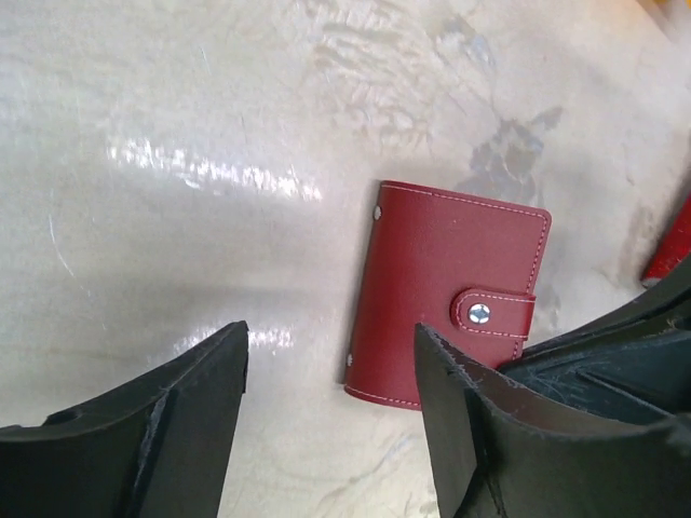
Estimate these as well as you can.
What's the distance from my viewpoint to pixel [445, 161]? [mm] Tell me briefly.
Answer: Around 223 millimetres.
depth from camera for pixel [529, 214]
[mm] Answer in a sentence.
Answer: Its depth is about 189 millimetres.
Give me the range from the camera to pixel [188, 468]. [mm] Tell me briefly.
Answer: 92 millimetres, roughly.
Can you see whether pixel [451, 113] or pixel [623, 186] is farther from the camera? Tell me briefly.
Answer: Farther: pixel [623, 186]
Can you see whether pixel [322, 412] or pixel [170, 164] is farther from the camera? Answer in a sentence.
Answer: The more distant is pixel [322, 412].
